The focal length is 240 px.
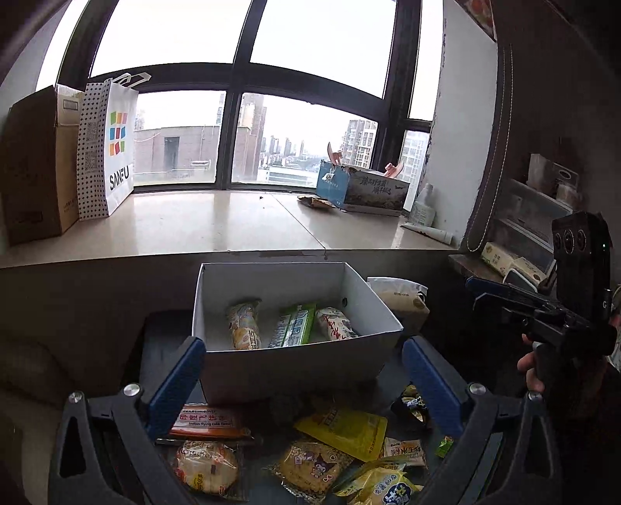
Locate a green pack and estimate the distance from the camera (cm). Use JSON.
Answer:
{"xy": [295, 326], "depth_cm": 42.1}

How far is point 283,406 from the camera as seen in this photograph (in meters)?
0.303

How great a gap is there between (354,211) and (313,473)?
0.816 meters

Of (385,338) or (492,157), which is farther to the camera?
(492,157)

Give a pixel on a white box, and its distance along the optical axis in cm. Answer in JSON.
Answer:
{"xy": [295, 369], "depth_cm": 29.4}

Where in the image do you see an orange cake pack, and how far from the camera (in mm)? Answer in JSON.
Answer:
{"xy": [208, 422], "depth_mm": 248}

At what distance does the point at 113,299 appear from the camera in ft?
1.207

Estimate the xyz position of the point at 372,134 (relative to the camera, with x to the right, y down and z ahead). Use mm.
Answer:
(328, -664, 1018)

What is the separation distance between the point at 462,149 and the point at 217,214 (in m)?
0.862

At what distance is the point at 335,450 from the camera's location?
24.8 cm

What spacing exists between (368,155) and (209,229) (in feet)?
2.986

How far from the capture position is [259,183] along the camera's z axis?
960 millimetres

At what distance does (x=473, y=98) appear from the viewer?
21.26 inches

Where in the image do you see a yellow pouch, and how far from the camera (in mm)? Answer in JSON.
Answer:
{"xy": [344, 429], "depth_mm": 273}

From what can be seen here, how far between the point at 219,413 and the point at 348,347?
0.662 feet

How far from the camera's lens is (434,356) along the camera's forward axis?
87 mm

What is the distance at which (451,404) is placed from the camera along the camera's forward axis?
0.063 meters

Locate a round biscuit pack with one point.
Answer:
(206, 468)

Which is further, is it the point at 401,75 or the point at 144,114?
the point at 401,75

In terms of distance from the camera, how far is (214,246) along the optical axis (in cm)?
44.1

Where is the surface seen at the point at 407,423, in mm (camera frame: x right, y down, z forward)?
(158, 242, 292)

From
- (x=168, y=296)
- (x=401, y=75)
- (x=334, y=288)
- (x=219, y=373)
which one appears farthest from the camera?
(x=401, y=75)

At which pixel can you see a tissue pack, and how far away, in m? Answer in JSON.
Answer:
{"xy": [400, 299], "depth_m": 0.472}
